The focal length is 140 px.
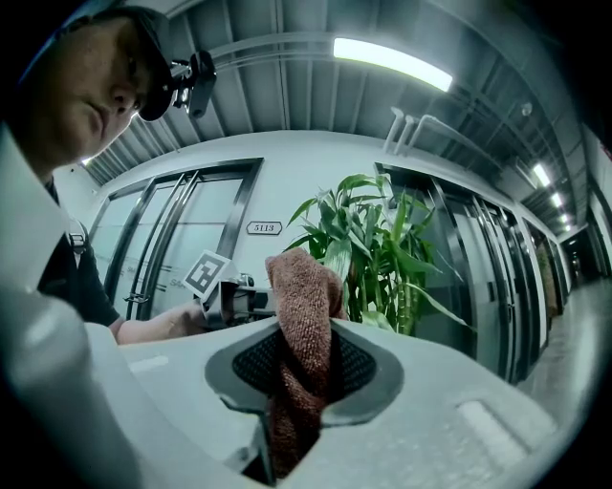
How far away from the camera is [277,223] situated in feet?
3.31

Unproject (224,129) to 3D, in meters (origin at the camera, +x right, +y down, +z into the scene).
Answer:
(-1.198, -1.683, 1.571)

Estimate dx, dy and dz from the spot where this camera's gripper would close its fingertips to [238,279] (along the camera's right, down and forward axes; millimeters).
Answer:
(-97, -3, 96)

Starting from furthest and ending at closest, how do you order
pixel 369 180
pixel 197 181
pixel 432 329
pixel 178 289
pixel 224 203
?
pixel 197 181 > pixel 224 203 > pixel 178 289 > pixel 432 329 > pixel 369 180

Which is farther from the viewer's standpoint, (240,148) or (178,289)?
(240,148)

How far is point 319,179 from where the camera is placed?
1183 millimetres

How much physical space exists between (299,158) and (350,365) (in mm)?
1582

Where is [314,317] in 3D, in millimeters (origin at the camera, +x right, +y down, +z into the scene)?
(4, 40, 76)

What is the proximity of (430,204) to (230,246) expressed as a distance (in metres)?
1.84

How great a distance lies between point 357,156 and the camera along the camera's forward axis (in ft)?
4.39

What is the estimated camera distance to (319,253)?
54.1 cm

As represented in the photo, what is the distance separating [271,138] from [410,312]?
81.71 inches

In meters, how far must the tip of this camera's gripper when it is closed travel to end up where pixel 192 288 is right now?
0.16

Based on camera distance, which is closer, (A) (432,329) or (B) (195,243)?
(A) (432,329)

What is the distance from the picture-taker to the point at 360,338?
0.07 meters

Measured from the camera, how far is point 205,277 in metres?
0.17

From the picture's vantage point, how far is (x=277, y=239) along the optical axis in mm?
958

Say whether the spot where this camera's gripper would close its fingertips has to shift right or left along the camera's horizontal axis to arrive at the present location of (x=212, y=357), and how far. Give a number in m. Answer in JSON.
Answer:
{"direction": "left", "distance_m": 0.030}

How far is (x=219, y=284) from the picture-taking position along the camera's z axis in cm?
16.1

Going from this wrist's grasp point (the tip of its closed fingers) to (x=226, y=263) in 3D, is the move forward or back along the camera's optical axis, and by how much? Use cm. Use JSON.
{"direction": "forward", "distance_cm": 7.6}

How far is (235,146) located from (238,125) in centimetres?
43.2

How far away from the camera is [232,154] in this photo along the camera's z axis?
4.703ft

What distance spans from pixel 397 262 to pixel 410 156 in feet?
6.14

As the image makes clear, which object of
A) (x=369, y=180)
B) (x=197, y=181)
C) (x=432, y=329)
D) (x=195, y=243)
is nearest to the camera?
(x=369, y=180)

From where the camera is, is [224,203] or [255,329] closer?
[255,329]

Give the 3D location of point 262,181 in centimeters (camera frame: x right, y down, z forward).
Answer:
(-40.1, -57.2, 119.3)

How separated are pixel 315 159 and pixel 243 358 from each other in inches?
60.88
